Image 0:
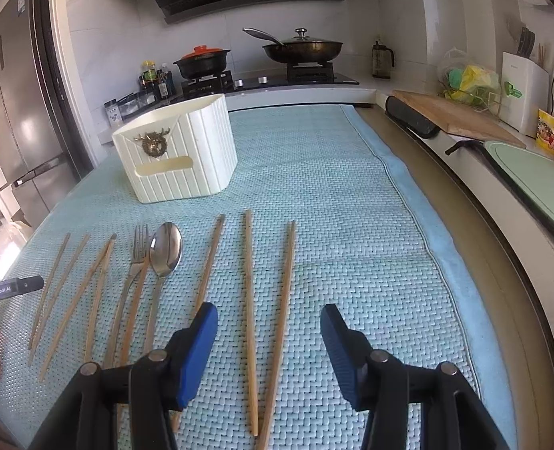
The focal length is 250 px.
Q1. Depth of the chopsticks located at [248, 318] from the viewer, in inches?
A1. 7.4

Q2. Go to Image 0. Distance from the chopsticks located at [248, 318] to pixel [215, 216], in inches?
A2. 5.9

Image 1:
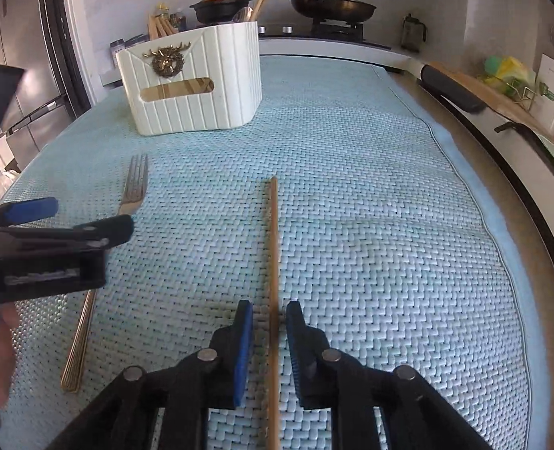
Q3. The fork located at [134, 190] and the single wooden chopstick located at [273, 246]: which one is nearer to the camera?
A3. single wooden chopstick

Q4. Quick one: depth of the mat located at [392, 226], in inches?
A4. 6.5

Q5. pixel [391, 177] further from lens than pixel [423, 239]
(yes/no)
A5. Yes.

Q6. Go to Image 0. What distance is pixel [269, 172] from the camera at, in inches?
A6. 14.7

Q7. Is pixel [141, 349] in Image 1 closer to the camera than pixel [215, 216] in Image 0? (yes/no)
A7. Yes.

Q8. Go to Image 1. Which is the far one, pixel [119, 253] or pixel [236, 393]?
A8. pixel [119, 253]

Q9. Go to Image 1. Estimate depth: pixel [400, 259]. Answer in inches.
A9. 5.8

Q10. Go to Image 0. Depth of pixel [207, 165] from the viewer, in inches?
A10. 12.4

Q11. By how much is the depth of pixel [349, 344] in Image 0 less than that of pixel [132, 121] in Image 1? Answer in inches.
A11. 9.9

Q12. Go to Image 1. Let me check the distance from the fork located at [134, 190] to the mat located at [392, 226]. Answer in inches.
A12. 8.7

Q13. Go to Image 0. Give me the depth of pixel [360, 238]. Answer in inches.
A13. 9.7

